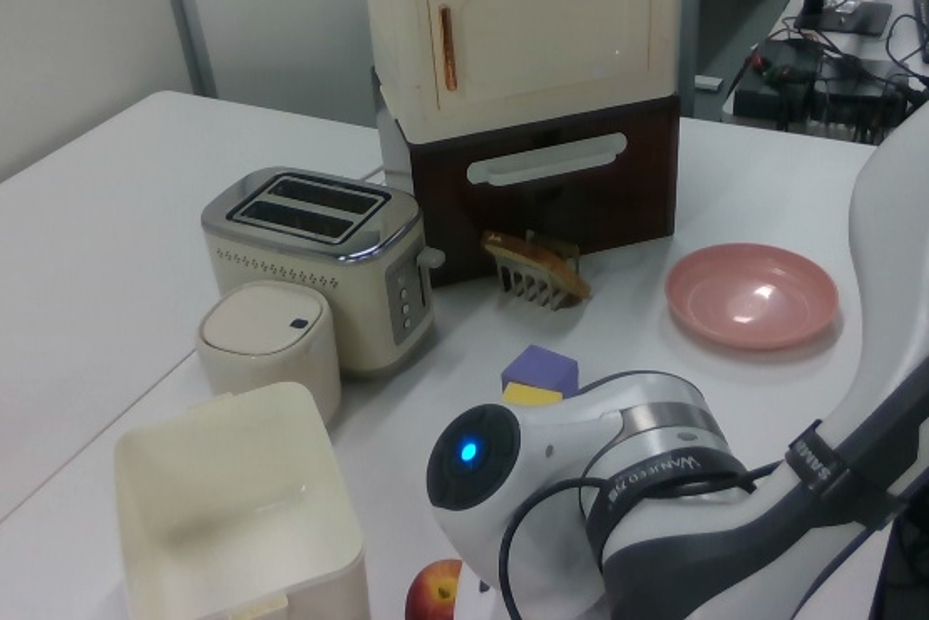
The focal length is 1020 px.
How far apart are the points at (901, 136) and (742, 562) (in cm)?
23.3
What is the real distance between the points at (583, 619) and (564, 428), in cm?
13.7
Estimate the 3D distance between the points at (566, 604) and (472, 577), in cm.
10.2
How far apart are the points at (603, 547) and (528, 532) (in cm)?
4.3
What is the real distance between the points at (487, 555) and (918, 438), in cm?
24.3
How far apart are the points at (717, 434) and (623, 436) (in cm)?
5.6
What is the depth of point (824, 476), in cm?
49.8
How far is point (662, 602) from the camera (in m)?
0.518
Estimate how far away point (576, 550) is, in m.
0.609
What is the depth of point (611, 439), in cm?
59.0
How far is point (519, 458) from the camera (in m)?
0.574
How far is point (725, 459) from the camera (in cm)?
57.6
